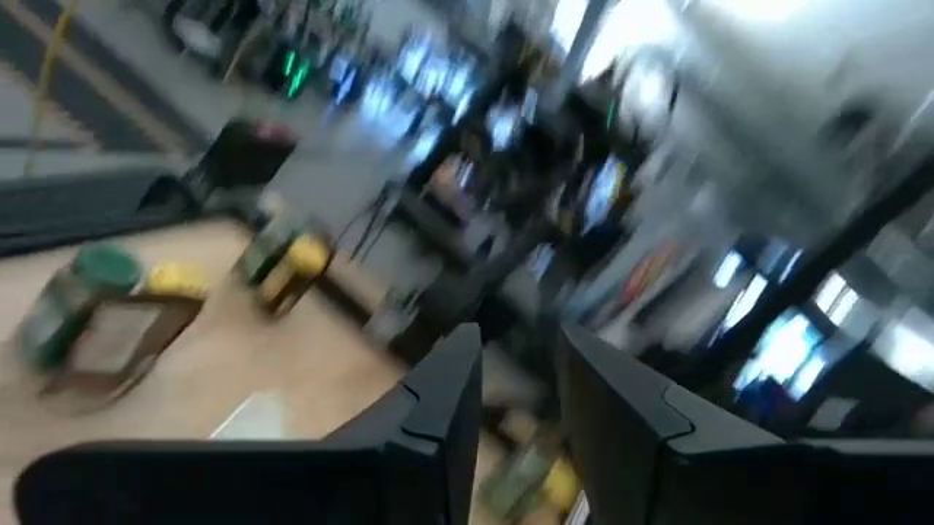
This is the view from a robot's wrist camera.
To center the gripper on the green lid, go left or right?

left

Let me know the depth of the green lid. (in cm) A rough figure will do.

36cm

